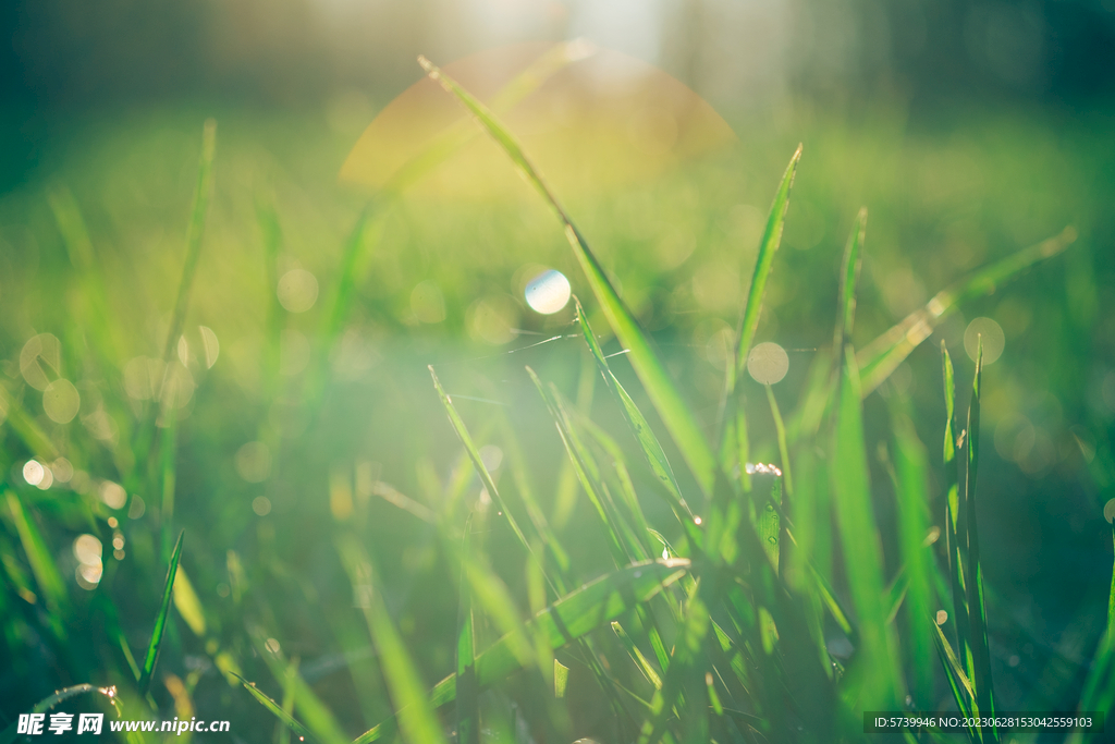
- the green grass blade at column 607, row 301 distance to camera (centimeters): 10.8
